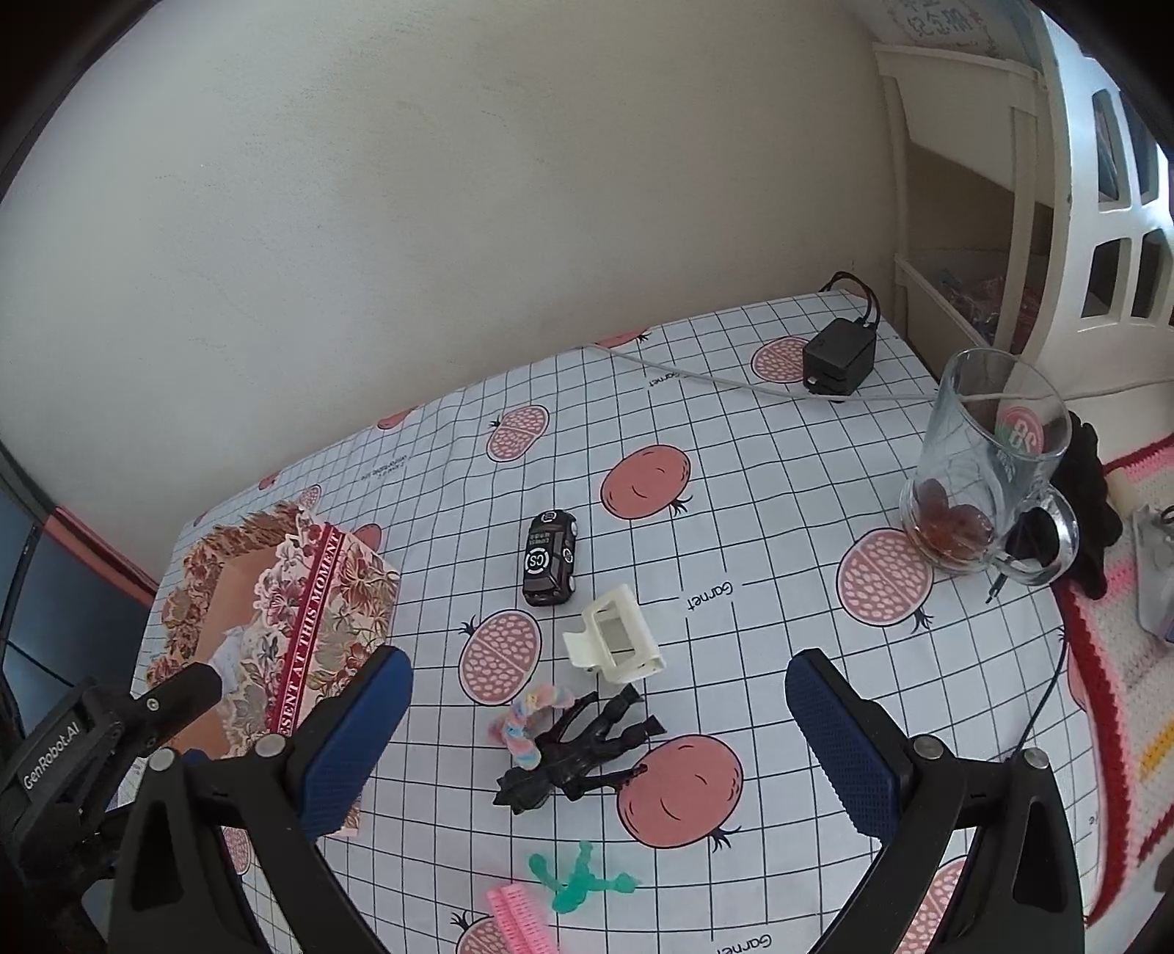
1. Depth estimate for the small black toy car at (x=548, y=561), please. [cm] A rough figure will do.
29 cm
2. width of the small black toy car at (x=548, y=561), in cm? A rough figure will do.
3 cm
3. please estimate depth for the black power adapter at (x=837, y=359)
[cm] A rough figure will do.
29 cm
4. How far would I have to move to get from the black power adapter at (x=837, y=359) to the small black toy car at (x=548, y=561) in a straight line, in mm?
263 mm
